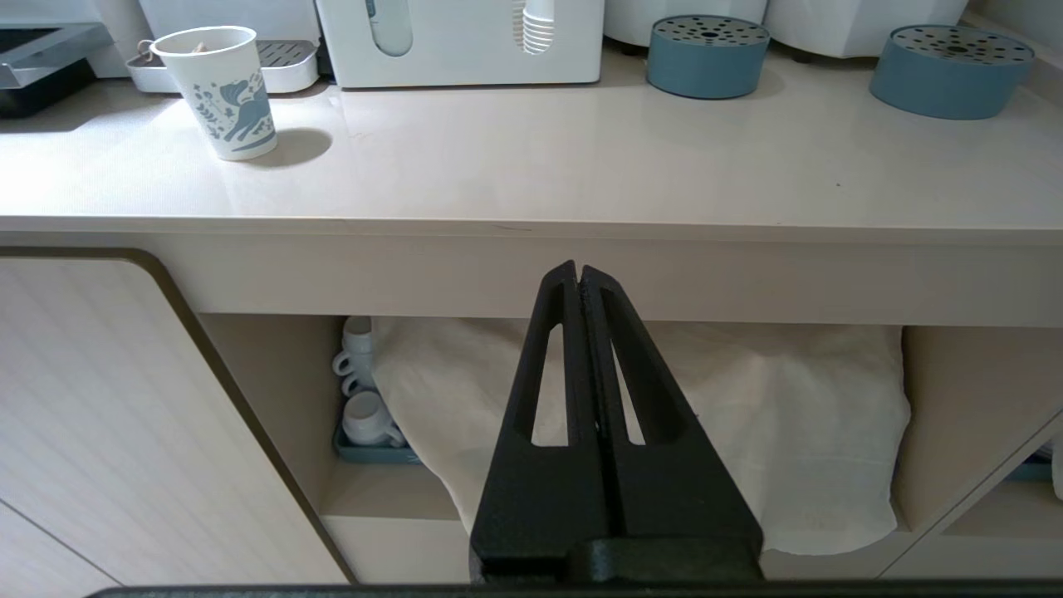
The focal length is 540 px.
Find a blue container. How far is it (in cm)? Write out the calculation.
Location: (707, 48)
Edges: (648, 52), (762, 61)
Size in the image = sqrt((762 - 648)**2 + (61 - 52)**2) = 114 px
Real size ~ 11.1 cm
Distance = focal length * real size / size in the image = 540 * 11.1 / 114 = 52.6 cm
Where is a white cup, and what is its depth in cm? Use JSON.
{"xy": [370, 428], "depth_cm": 75.5}
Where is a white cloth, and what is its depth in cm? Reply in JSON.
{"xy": [791, 387], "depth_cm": 65.8}
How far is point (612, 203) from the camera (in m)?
0.401
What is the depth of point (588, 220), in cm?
38.4
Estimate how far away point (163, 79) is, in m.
0.549
